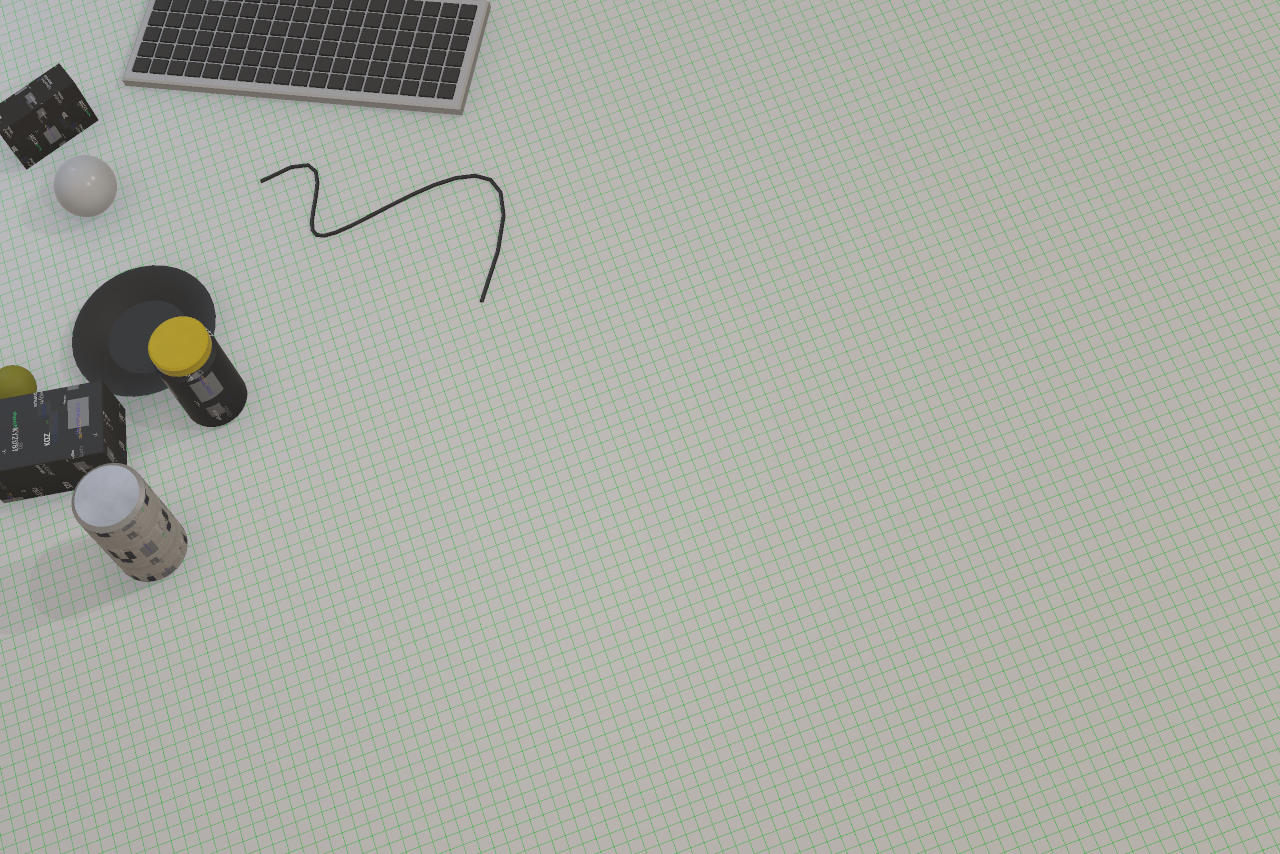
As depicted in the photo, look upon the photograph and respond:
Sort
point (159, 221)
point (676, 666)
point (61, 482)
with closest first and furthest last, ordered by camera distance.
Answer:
point (676, 666), point (61, 482), point (159, 221)

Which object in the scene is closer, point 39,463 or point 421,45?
point 39,463

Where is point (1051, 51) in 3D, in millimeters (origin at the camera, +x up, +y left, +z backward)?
(358, -393, -2118)

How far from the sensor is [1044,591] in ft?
6.182

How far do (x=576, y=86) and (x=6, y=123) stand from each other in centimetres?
55.8

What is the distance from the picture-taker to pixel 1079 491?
191.9 centimetres

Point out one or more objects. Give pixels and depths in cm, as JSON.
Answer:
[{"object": "keyboard", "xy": [314, 50], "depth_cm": 221.9}]

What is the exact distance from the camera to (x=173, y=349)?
6.467 ft

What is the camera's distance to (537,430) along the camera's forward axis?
201.8 centimetres

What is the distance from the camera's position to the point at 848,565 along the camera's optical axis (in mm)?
1919

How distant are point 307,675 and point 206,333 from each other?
31.7 cm

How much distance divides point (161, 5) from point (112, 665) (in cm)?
70.9

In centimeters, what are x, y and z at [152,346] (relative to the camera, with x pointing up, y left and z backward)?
(7.2, 43.4, -197.5)

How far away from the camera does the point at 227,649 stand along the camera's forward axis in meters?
1.967

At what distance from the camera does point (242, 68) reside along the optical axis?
2222 mm

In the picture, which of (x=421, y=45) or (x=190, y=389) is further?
(x=421, y=45)

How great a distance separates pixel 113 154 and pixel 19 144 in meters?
0.091

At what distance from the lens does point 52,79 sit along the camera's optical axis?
2.184 metres
